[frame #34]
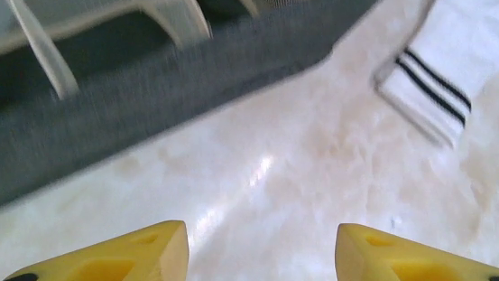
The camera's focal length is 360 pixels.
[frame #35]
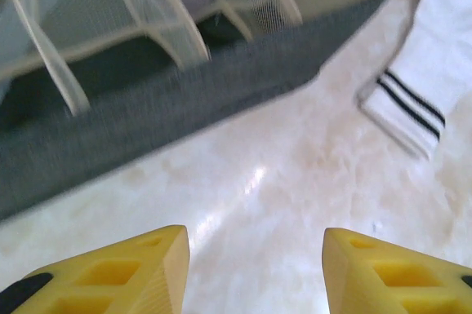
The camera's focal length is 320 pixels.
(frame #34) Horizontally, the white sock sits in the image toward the right.
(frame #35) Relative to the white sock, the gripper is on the left.
